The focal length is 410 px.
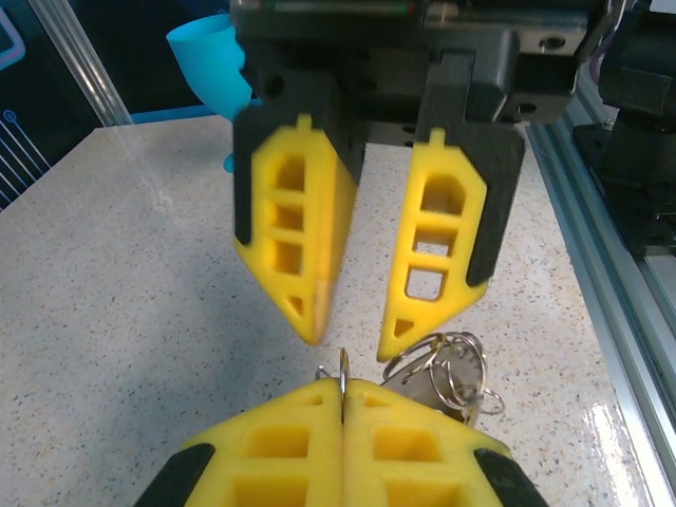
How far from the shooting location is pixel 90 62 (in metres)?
0.701

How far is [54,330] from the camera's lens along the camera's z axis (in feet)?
1.262

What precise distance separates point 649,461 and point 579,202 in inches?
9.26

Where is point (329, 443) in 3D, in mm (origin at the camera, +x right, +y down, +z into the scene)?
(-1, 30, 66)

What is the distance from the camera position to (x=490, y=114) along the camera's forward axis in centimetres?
9.6

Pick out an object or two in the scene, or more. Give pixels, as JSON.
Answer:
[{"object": "thin metal ring", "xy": [343, 368]}]

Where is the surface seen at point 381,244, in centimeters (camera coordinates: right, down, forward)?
(4.1, -0.8, 38.9)

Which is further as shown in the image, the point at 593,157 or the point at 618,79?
the point at 593,157

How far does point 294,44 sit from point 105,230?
18.54 inches

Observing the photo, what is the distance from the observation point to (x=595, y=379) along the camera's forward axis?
263 millimetres

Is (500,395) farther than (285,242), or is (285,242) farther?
(500,395)

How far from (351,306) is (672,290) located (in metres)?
0.240

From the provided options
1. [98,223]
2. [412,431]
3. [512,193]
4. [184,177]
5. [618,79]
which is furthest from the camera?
[184,177]

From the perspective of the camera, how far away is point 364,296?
34.8cm

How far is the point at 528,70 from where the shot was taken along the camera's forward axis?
114 millimetres

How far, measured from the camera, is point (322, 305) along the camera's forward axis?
0.124 metres

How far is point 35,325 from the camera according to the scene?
393mm

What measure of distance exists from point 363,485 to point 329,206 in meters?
0.074
